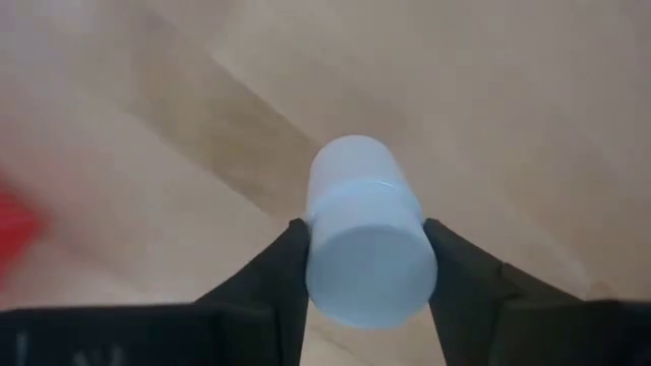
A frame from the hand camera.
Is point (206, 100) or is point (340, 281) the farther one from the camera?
Point (206, 100).
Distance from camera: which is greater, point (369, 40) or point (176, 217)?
Point (176, 217).
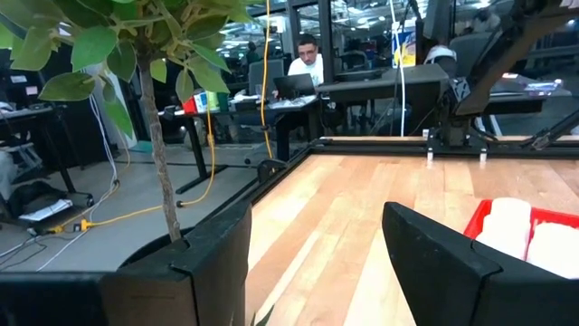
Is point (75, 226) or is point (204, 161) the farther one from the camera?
Point (204, 161).
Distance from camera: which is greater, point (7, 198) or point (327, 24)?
Point (7, 198).
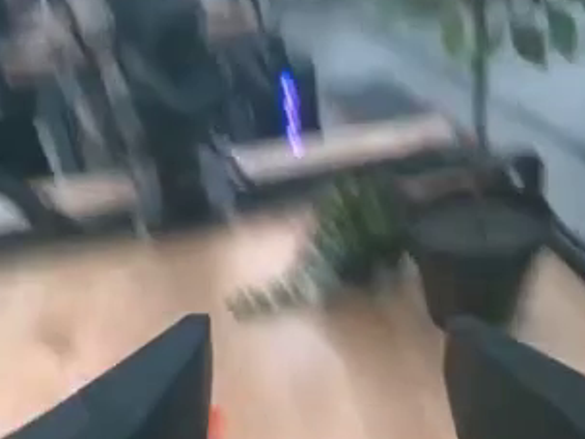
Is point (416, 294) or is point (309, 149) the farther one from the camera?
Point (309, 149).
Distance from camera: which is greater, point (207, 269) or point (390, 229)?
Point (207, 269).
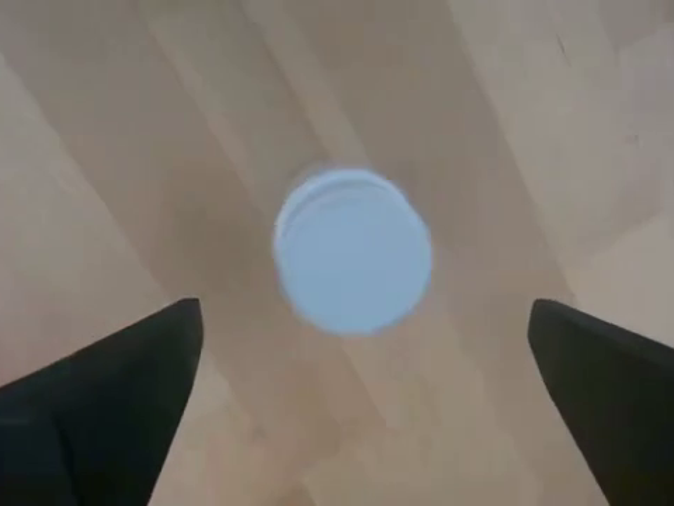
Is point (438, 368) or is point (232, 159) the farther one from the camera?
Point (438, 368).
